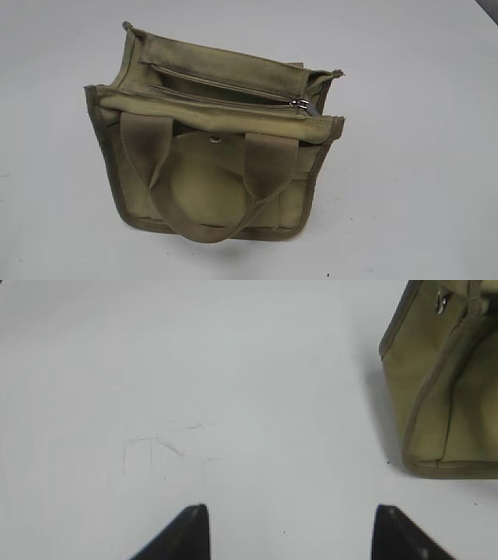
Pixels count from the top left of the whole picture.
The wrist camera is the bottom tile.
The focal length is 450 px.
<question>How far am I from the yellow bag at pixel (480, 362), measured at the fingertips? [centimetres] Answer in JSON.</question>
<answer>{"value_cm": 24}</answer>
